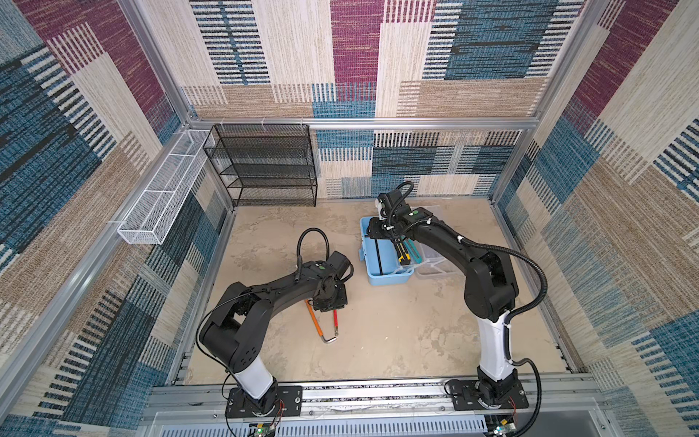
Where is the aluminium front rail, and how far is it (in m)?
(394, 409), 0.738 m
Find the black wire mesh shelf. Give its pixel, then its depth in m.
(256, 165), 1.125 m
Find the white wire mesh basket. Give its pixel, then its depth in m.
(188, 157), 0.899 m
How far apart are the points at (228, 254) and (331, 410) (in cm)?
66.4
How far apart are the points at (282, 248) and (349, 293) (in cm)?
32.7
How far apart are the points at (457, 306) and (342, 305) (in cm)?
39.2
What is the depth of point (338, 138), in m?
1.038
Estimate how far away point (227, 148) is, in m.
1.022
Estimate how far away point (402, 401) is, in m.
0.754
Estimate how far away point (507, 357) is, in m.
0.612
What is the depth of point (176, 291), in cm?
88.8
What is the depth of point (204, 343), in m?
0.477
